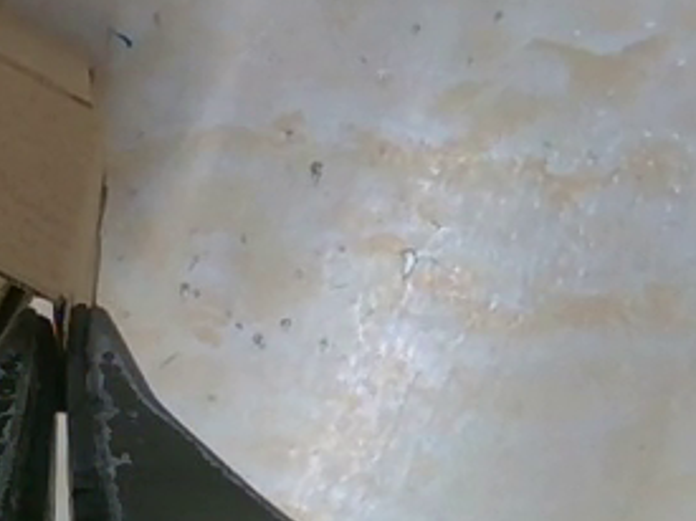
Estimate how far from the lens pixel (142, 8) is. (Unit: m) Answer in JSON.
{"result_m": 0.245}
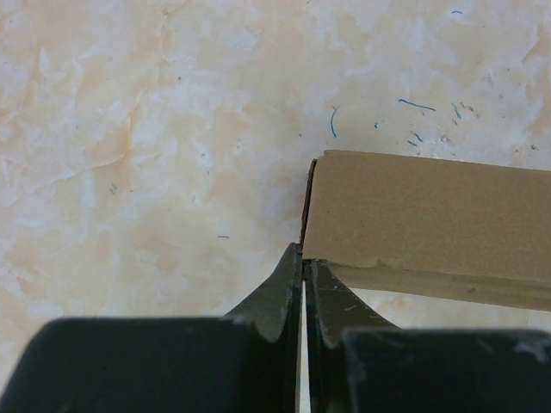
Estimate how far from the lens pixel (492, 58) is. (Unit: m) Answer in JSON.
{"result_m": 0.227}
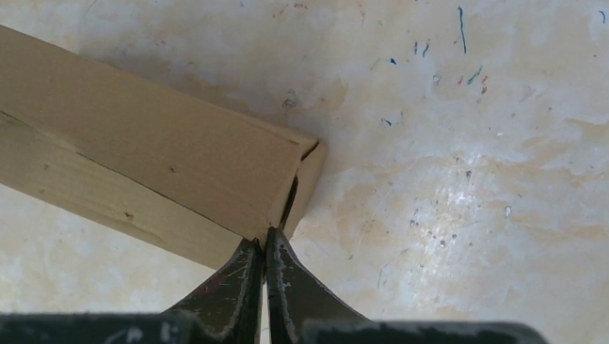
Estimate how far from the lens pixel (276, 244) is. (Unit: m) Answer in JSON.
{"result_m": 0.121}
